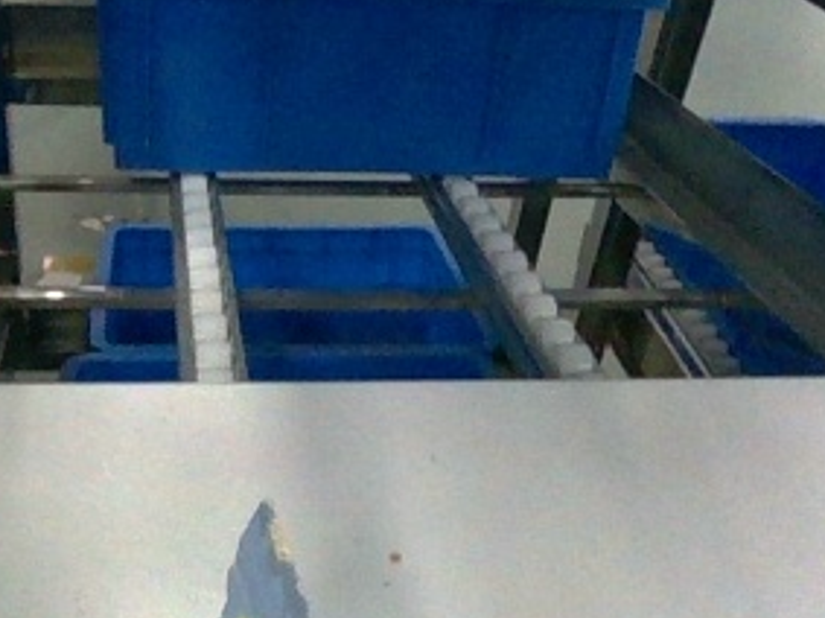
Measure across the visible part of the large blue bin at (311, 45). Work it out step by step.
True size ≈ 43.4 cm
Edge pixels: (102, 42), (635, 50)
Size in pixels = √((635 − 102)² + (50 − 42)²) = 533 px
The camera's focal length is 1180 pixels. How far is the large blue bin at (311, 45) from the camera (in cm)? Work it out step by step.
Distance from the camera = focal length × true size ÷ size in pixels = 1180 × 43.4 ÷ 533 = 96.1 cm
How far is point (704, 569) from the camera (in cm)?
50.4
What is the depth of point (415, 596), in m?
0.48
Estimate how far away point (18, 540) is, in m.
0.49
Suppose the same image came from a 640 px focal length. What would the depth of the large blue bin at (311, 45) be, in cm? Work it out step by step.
Distance from the camera = focal length × true size ÷ size in pixels = 640 × 43.4 ÷ 533 = 52.1 cm
